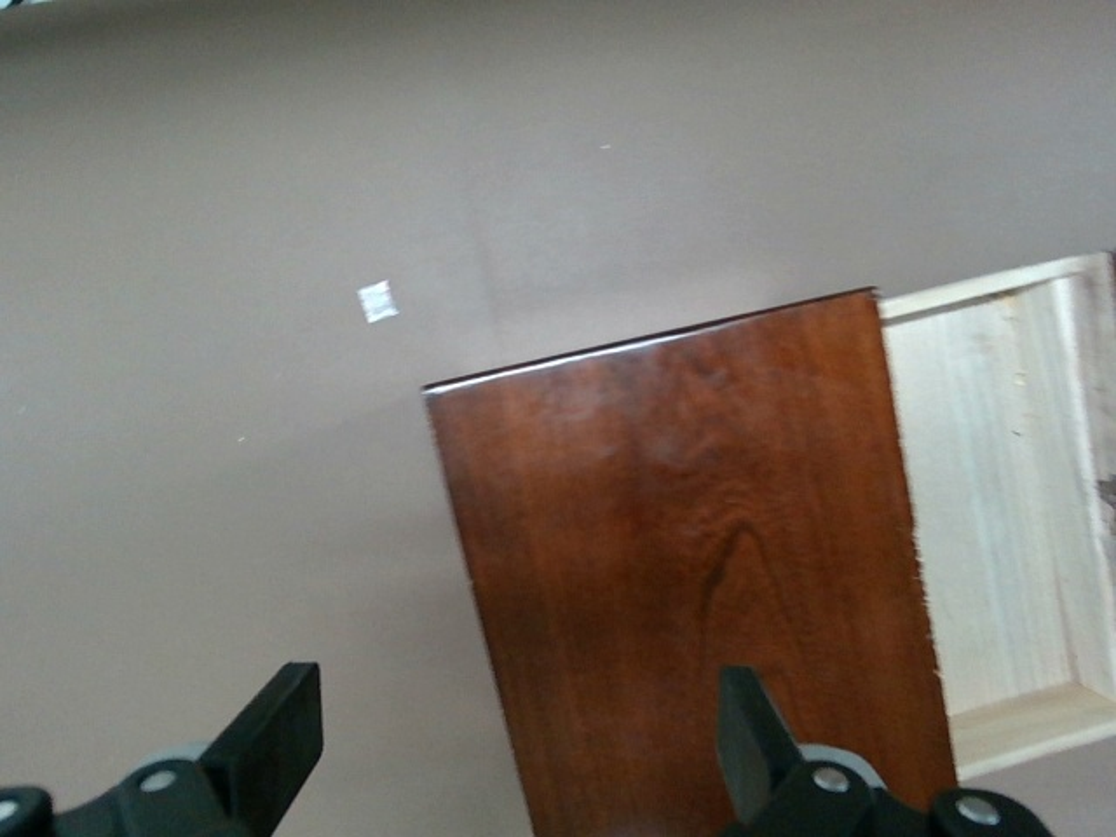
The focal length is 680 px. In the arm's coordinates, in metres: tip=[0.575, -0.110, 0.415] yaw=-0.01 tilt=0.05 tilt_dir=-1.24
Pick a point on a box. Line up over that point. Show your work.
Box: at (698, 558)
Where the gripper would land: (539, 488)
Gap right in the image ≈ 0.088 m
Gap up in the image ≈ -0.043 m
Image right, in the arm's axes = (cos(yaw), sin(yaw)) = (cos(-0.01), sin(-0.01)) = (1.000, -0.010)
Image up, in the arm's axes = (-sin(yaw), cos(yaw)) = (0.010, 1.000)
Move = gap right · image right + gap up · image up = 0.088 · (1.000, -0.010) + (-0.043) · (0.010, 1.000) = (0.088, -0.044) m
Goal = tip + move = (0.575, -0.110) + (0.088, -0.044) = (0.663, -0.154) m
Distance to move = √(0.088² + (-0.044)²) = 0.098 m
Lined up before moving (within 0.02 m)? 0.098 ≥ 0.02, so no
